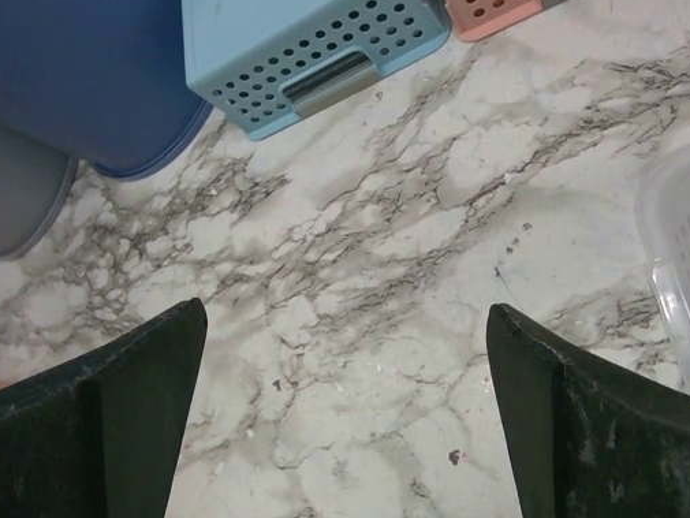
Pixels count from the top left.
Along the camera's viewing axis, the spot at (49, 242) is 0.649 metres out.
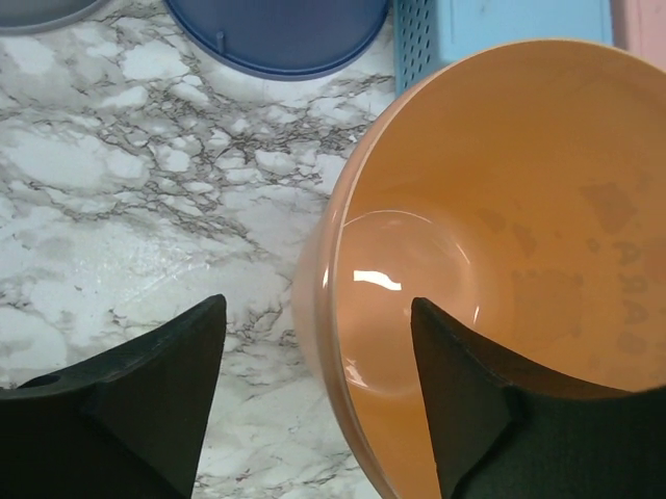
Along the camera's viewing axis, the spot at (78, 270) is 0.348 metres out.
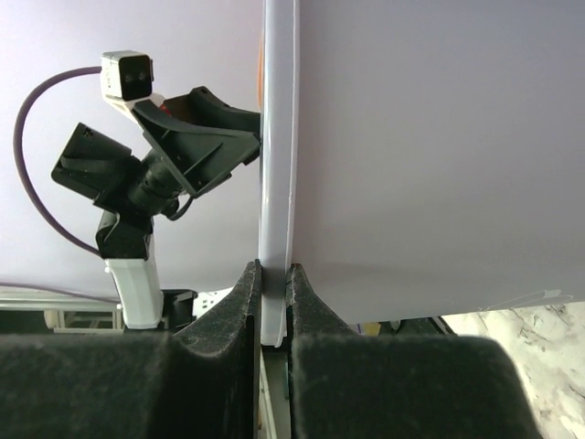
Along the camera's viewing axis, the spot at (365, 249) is 0.154 metres out.
